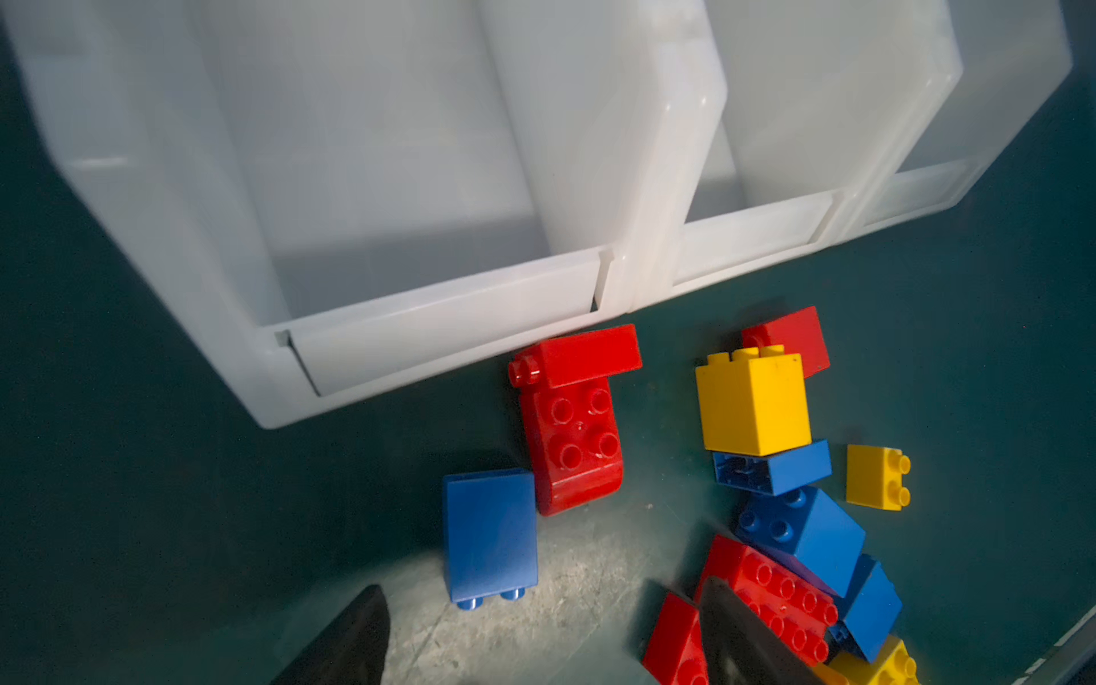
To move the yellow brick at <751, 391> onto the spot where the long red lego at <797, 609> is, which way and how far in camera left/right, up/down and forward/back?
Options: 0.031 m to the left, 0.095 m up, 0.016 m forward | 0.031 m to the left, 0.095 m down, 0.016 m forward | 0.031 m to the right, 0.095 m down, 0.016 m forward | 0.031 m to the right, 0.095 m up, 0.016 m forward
0.031 m to the right, 0.095 m down, 0.016 m forward

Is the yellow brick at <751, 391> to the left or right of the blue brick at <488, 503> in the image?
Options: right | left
right

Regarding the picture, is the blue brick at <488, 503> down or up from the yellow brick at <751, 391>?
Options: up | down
down

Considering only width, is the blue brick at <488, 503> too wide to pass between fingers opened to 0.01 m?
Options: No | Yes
Yes

